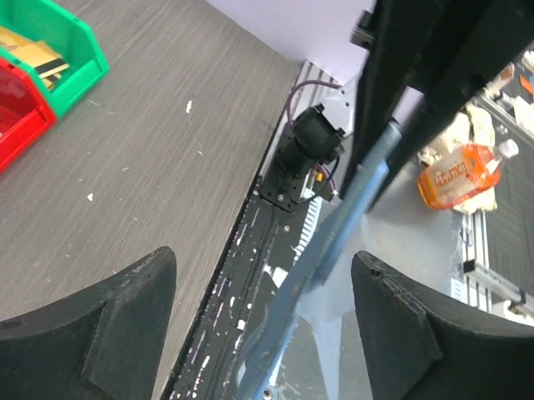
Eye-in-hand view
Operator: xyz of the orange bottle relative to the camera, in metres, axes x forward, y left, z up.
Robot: [0.748, -0.399, 0.070]
